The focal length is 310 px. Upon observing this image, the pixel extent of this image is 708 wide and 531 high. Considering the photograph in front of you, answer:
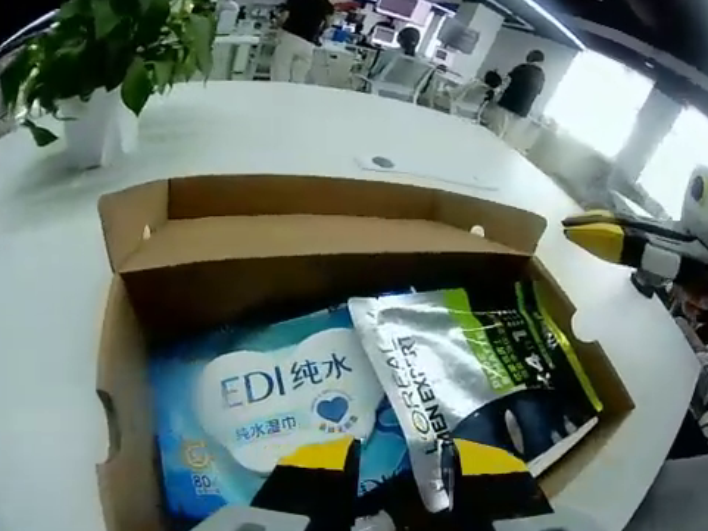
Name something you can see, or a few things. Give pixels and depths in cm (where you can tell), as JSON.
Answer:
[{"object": "potted green plant", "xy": [111, 40]}, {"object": "brown shoe box", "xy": [318, 197], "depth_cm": 30.3}, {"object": "small white tube", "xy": [368, 528], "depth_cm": 11.6}]

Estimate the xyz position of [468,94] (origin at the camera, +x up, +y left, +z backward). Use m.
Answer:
(1.696, -1.029, -2.546)

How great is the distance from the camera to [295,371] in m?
0.16

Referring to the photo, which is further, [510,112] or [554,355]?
[510,112]

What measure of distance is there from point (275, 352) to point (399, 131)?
632 mm

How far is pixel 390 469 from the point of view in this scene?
0.12 meters

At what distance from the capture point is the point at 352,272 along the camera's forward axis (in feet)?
0.58

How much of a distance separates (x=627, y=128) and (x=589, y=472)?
4747mm

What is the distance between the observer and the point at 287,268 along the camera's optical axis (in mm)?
161

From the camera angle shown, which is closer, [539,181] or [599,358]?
[599,358]

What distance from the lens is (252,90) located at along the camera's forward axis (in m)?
0.70

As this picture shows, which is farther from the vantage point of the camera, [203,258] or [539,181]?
[539,181]

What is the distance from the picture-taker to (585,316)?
0.34 metres

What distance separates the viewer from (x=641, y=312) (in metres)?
0.41

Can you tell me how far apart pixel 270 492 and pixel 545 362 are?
0.18 metres

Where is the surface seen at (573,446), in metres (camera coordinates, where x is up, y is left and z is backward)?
(-0.111, -0.133, -0.132)

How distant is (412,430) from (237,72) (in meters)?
3.39

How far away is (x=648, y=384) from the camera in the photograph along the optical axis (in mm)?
271
